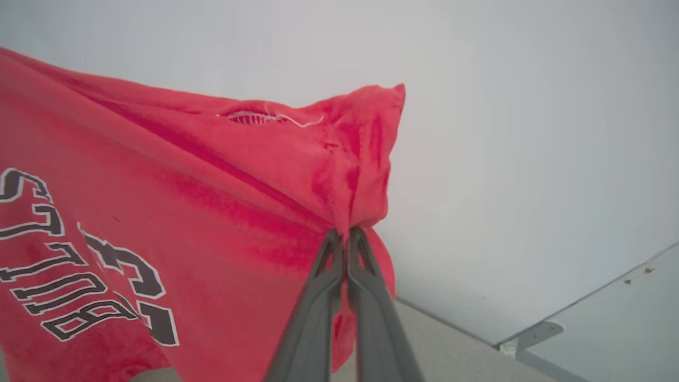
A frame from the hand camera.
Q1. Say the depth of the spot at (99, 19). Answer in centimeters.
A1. Around 41.9 cm.

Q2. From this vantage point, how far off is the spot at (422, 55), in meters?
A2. Around 0.302 m.

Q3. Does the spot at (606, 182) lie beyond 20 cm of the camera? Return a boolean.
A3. True

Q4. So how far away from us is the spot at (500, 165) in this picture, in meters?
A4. Around 0.351 m.

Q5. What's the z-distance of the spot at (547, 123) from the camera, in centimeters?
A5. Around 30.0 cm.

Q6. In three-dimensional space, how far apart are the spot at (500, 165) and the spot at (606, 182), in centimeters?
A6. Around 12.3 cm.

